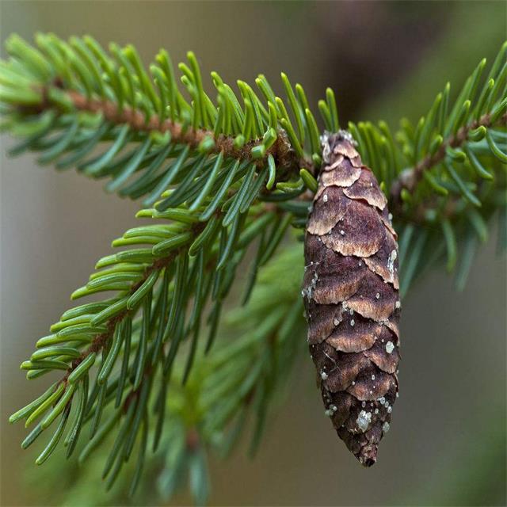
Let me know the length of the pine cone at [352, 297]. Use millimetres. -> 52
need width of the pine cone at [352, 297]
Use millimetres. -> 14
Any idea how wide the brown twig at [180, 131] is? Use millimetres. -> 3
how far is it the brown twig at [180, 131] to the pine cone at [352, 297]
Use millimetres. -> 37
